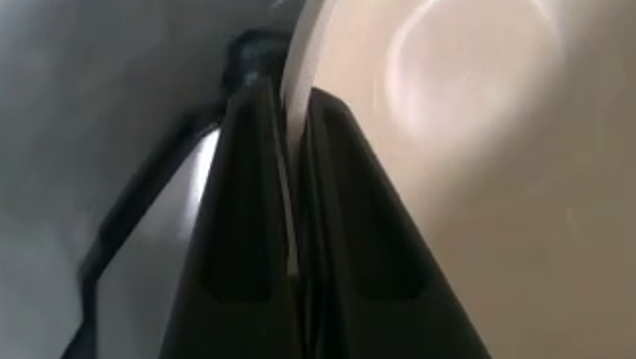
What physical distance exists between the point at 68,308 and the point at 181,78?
29.6 centimetres

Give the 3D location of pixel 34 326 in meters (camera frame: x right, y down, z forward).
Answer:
(-0.325, 0.169, 0.718)

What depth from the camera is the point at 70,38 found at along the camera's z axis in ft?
1.993

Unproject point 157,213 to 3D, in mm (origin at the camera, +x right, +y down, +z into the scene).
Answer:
(-116, 24, 459)

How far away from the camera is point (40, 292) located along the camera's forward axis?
0.705 meters

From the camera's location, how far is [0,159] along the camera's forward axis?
0.628 m

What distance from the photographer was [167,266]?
18.72 inches

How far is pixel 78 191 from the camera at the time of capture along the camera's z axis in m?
0.671

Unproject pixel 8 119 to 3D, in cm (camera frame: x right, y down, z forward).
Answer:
(-31.2, -6.0, 61.6)

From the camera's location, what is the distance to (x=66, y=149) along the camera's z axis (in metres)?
0.649

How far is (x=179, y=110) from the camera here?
673 mm

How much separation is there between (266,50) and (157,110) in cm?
23.4

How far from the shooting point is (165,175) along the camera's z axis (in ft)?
1.496

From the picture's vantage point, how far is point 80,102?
63.4cm
